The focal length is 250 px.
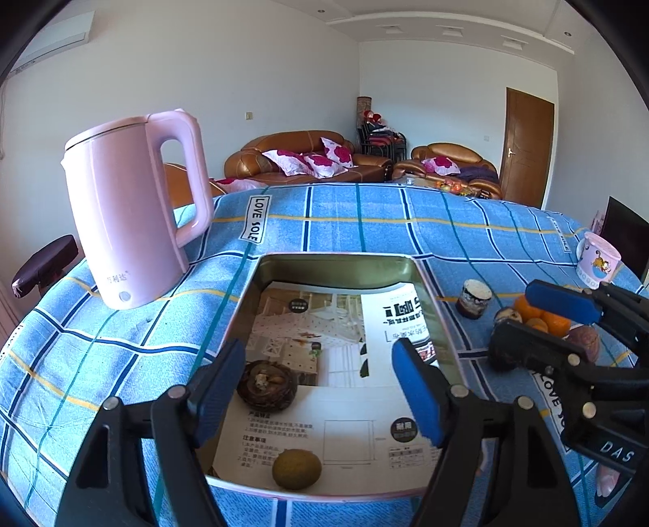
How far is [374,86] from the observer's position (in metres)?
3.344

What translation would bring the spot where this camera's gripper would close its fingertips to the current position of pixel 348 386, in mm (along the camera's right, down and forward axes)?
(23, 45, 38)

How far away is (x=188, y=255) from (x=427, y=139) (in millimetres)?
4277

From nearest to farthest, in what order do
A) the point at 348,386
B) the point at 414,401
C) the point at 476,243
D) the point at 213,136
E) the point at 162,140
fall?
the point at 414,401 → the point at 348,386 → the point at 162,140 → the point at 476,243 → the point at 213,136

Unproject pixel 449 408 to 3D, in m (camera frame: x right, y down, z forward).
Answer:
(0.043, 0.043, 0.065)

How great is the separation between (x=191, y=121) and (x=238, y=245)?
6.98 inches

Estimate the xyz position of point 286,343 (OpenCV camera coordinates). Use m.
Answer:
(-0.026, 0.056, 0.203)

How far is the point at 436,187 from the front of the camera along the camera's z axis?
1.807 m

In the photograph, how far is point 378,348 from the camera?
19.5 cm

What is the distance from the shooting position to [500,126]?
8.372ft

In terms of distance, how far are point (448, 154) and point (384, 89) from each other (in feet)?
5.423

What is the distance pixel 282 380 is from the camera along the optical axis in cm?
14.9

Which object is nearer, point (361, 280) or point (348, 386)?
point (348, 386)

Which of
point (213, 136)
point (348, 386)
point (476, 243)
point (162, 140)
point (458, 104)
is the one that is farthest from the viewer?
point (458, 104)

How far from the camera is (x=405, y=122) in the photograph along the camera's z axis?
340.8 cm

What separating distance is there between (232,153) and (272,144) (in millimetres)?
435

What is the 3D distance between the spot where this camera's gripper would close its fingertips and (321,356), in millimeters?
68

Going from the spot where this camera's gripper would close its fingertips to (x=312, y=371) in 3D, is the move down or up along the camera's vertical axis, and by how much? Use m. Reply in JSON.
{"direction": "down", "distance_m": 0.037}

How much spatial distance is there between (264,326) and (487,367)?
0.672 feet

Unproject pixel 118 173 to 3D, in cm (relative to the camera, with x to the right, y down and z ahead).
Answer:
(-20.7, -10.8, 17.9)

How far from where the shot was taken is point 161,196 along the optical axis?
9.31 inches

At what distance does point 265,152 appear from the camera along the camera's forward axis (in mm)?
2171

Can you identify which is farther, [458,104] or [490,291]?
[458,104]

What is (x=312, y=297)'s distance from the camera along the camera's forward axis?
9.82 inches

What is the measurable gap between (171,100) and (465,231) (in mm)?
2392

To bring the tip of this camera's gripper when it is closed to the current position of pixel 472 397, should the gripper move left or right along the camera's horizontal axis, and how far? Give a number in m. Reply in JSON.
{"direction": "right", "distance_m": 0.053}

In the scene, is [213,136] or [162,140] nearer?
[162,140]
